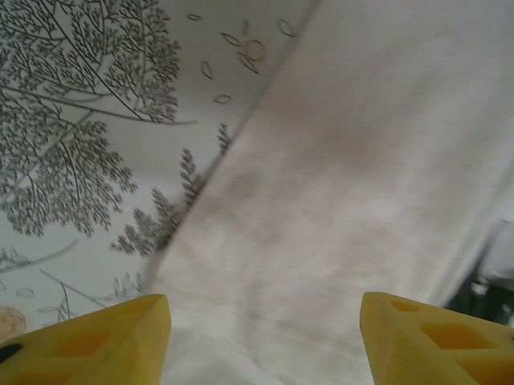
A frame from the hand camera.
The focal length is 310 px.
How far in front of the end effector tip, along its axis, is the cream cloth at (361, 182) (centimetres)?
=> roughly 5.6 cm
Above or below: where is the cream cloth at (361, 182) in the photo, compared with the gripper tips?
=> above
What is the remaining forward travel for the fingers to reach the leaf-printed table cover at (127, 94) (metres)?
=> roughly 0.053 m
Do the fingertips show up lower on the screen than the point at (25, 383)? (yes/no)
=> no
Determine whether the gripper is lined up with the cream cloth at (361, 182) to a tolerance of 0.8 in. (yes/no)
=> no
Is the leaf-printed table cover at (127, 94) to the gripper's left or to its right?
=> left
